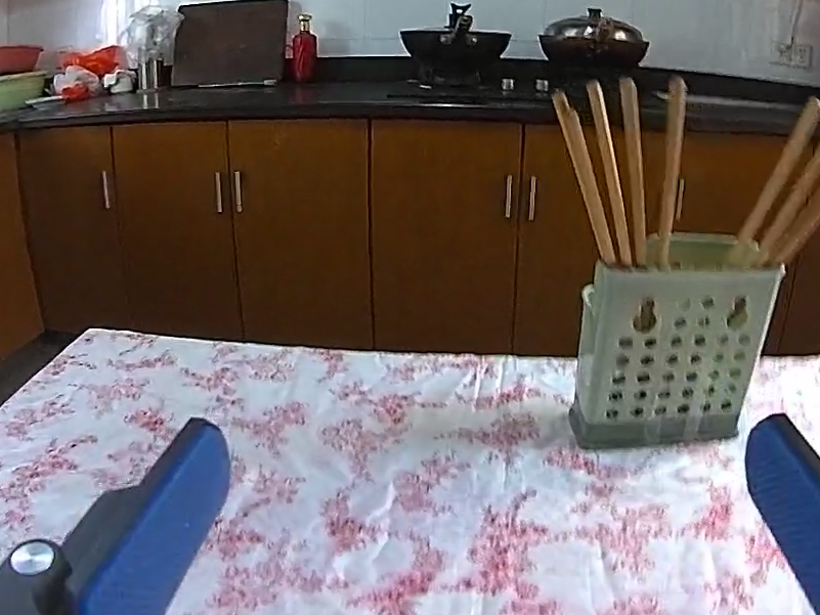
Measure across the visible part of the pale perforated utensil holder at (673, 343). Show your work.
Real size ≈ 15.2 cm
Edge pixels: (664, 442), (689, 234)
Apparent size = sqrt((689 - 664)^2 + (442 - 234)^2) = 209 px
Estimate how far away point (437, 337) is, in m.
1.657
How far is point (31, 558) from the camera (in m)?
0.061
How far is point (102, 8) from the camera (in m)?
1.894
